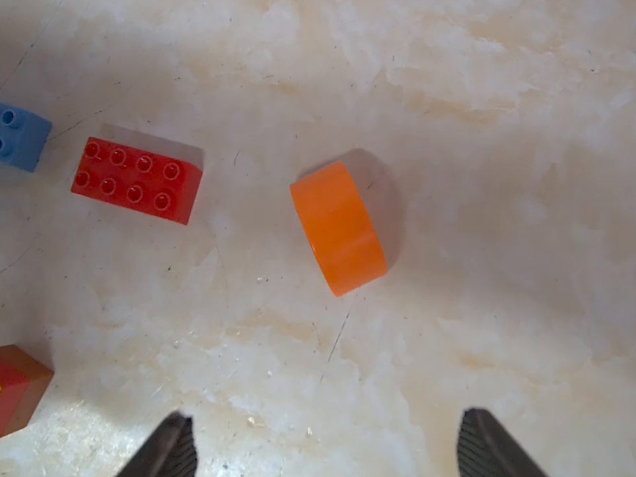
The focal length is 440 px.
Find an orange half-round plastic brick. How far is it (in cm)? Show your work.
Position in the image: (341, 235)
Edge pixels: (315, 172), (362, 284)
Size in the image = √((362 − 315)² + (284 − 172)²) = 121 px
True size ≈ 6.0 cm
Depth = focal length × true size ÷ size in the image = 440 × 6.0 ÷ 121 = 21.8 cm
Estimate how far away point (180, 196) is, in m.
0.248
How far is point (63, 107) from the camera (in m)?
0.284
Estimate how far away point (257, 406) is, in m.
0.242
